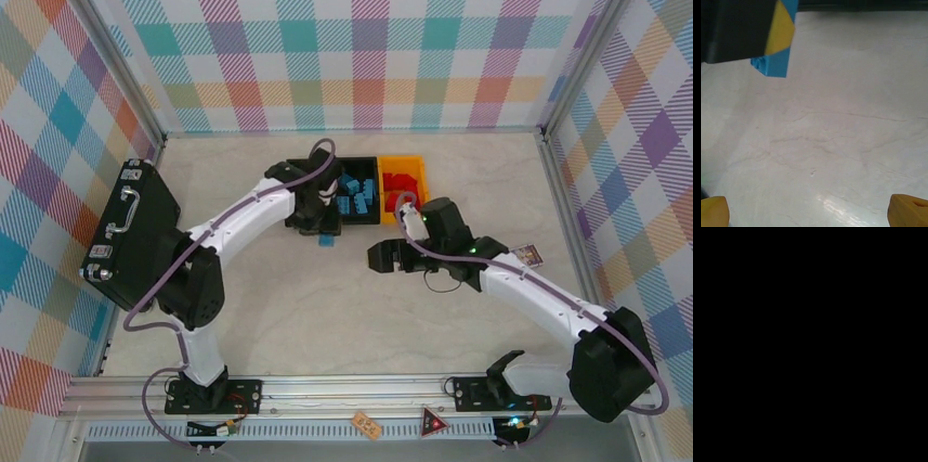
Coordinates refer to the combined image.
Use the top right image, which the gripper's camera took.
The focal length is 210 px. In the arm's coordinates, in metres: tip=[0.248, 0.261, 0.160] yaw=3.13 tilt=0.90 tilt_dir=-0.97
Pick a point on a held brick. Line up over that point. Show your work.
Held brick: pixel (776, 63)
Going straight down, the gripper lands at: (895, 190)
Gap right in the picture: about -0.050 m
Gap up in the picture: about 0.103 m
Picture right, in the arm's axes = (cos(yaw), sin(yaw)) = (cos(3.13), sin(3.13)) = (-1.000, 0.012)
Picture up, in the arm's axes = (-sin(yaw), cos(yaw)) = (-0.012, -1.000)
Move = gap right * picture right + gap up * picture up = -0.050 * (-1.000, 0.012) + 0.103 * (-0.012, -1.000) = (0.049, -0.104) m
Target = tip + move = (0.248, 0.261) + (0.049, -0.104) = (0.297, 0.157) m
Distance to move = sqrt(0.049^2 + (-0.104)^2) = 0.115 m
Lined up already (within 0.02 m)? 0.115 >= 0.02, so no
